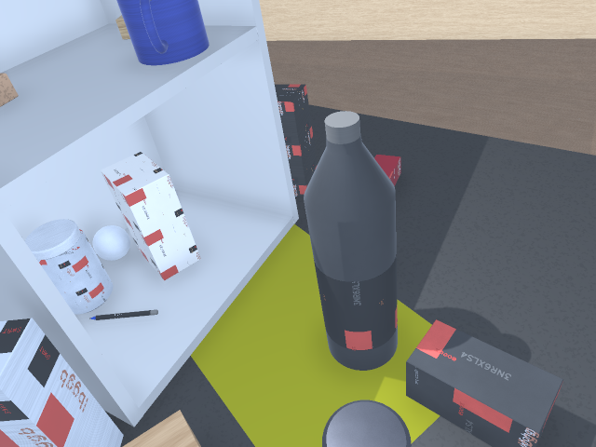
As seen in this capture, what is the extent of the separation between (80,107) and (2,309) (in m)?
0.235

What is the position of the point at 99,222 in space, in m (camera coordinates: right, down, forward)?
(-0.331, -0.002, 0.776)

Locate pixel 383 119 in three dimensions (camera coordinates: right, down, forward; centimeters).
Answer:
(19.0, -23.1, 103.8)

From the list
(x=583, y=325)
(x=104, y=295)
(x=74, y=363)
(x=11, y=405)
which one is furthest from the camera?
(x=104, y=295)

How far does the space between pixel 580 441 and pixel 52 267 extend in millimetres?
644

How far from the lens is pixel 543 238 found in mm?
686

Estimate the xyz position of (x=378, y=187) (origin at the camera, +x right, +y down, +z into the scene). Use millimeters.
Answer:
(72, -32, 418)

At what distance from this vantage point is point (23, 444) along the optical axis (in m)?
0.418

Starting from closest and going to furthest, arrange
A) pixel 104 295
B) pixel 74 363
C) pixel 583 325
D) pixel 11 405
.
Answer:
pixel 11 405 → pixel 74 363 → pixel 583 325 → pixel 104 295

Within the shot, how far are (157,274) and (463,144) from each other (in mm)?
619

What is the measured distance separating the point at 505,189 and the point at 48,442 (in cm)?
72.8

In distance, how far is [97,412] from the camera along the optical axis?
0.491 meters

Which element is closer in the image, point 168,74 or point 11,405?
point 11,405

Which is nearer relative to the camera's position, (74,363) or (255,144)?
(74,363)

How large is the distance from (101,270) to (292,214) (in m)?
0.308

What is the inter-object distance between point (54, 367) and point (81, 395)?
0.055m

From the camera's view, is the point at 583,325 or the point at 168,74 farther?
the point at 583,325

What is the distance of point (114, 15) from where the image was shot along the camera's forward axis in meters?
0.700

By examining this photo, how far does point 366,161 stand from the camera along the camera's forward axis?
411 mm

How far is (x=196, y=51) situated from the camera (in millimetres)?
534

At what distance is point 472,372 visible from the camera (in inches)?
18.30

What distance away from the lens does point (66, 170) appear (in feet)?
2.313

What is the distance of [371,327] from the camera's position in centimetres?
51.0
